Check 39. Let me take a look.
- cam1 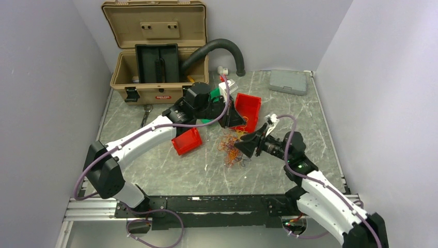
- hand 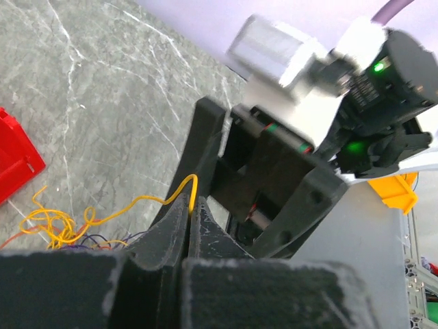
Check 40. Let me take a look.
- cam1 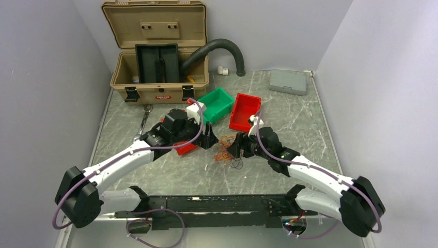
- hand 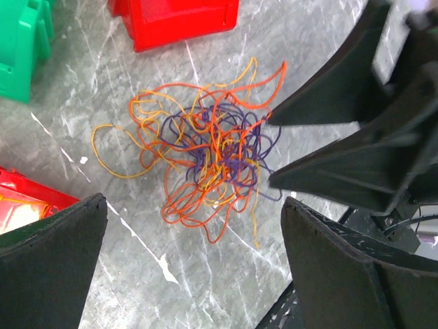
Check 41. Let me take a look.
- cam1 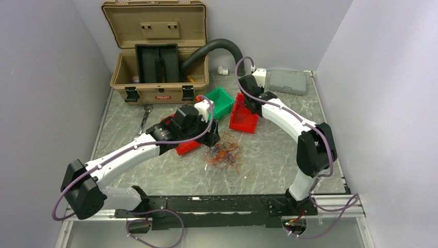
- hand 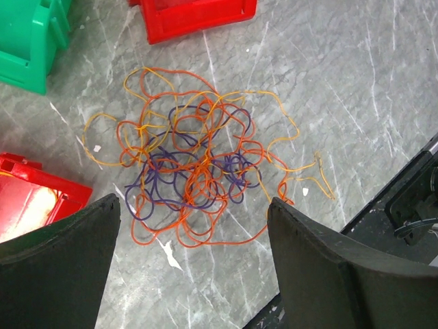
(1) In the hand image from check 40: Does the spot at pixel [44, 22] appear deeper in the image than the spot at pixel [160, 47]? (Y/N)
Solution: N
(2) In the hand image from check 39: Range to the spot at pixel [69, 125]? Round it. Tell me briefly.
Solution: Along the camera's viewing axis, the spot at pixel [69, 125] is 16 inches out.
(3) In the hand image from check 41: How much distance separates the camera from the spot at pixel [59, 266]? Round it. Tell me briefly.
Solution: Relative to the camera, the spot at pixel [59, 266] sits at a depth of 3 inches.
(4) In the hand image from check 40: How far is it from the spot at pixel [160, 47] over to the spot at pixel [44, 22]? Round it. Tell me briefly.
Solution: Between the spot at pixel [160, 47] and the spot at pixel [44, 22], the distance is 5 inches.
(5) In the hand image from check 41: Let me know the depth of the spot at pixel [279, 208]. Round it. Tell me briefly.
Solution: The depth of the spot at pixel [279, 208] is 5 inches.
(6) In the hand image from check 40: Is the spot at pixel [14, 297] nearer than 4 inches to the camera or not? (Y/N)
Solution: Y
